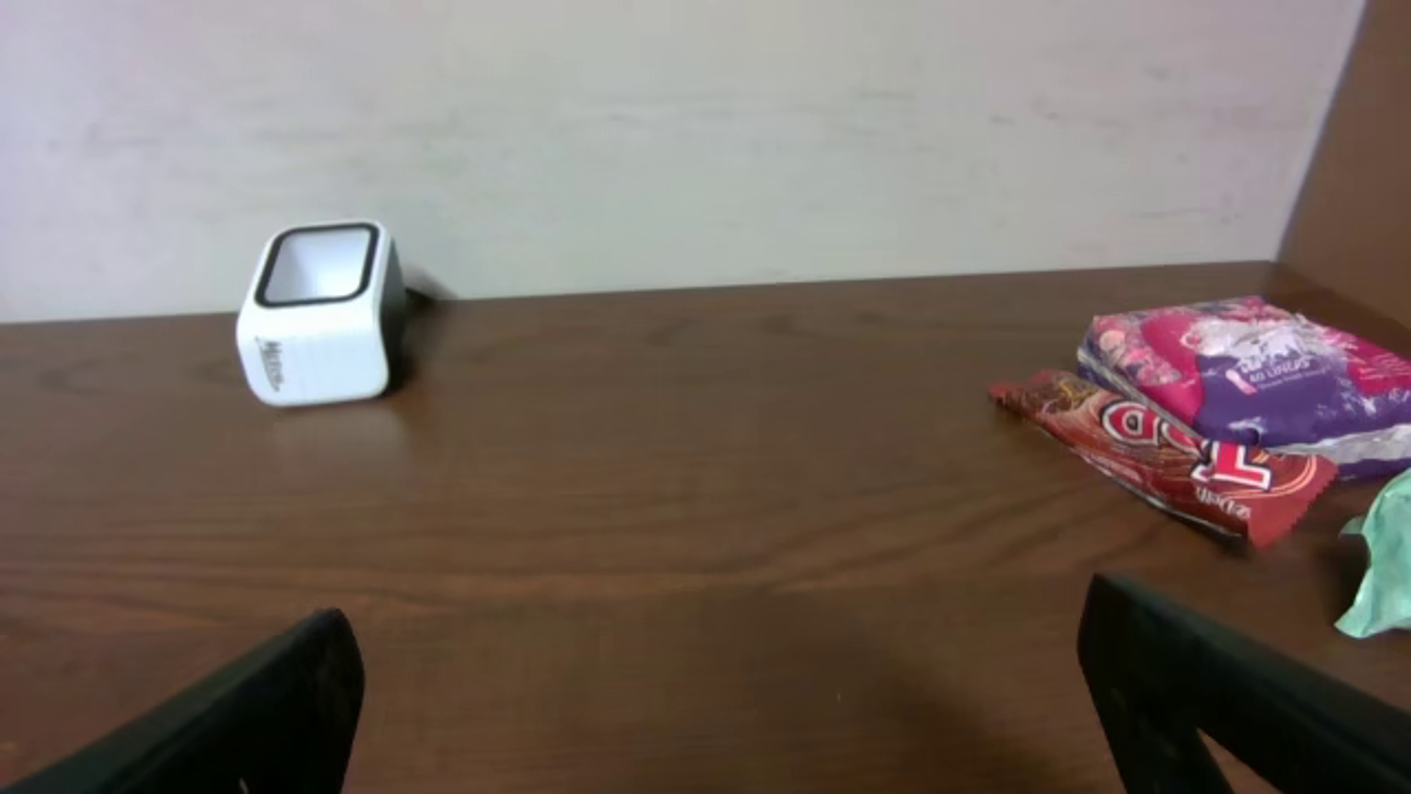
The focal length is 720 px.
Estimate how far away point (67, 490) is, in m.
0.401
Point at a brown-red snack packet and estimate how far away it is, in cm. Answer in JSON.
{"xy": [1231, 486], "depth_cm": 31.3}
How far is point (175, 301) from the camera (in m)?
0.598
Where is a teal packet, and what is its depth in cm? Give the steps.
Location: (1379, 530)
Edge pixels: (1373, 503), (1373, 634)
Span in the image = 634 − 503 = 131 px
Actual span ≈ 5.2 cm
Depth = focal length × actual span ÷ span in the image = 720 × 5.2 ÷ 131 = 28.6 cm
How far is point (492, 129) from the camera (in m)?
0.542
